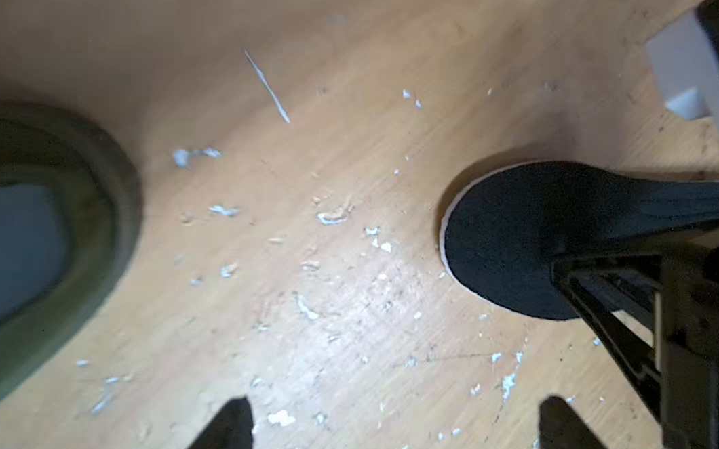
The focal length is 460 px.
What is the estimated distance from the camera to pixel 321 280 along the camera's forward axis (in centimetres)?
20.3

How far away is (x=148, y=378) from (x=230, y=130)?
0.311 ft

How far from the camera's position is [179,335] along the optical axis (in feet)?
0.621

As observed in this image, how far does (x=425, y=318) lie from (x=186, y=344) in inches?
4.15

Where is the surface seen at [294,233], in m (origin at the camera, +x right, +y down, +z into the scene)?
(-0.026, 0.002, 0.195)

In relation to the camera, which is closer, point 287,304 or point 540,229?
point 287,304

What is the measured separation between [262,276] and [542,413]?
13.1cm

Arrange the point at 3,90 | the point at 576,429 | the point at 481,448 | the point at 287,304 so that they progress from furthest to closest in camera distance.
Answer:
the point at 481,448 > the point at 287,304 > the point at 3,90 > the point at 576,429

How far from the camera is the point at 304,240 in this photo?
19.7 cm

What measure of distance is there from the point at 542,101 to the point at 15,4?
21.8 centimetres

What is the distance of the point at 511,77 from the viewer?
0.695 ft

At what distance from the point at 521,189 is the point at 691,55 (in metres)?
0.092

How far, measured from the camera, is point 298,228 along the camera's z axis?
0.195 metres

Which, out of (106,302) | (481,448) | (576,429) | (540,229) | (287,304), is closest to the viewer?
(576,429)

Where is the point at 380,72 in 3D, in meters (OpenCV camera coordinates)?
(0.010, -0.062, 0.191)

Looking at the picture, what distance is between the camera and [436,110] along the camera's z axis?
0.203m

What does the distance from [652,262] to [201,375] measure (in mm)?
182

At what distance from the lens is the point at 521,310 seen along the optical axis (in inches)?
9.11

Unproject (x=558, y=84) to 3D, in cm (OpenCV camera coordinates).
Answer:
(10.2, -6.7, 22.1)

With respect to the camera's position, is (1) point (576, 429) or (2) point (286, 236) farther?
(2) point (286, 236)

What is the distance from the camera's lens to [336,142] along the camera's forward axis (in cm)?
19.2

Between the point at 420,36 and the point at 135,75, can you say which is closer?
the point at 135,75

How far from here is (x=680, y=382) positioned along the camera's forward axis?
0.144 meters
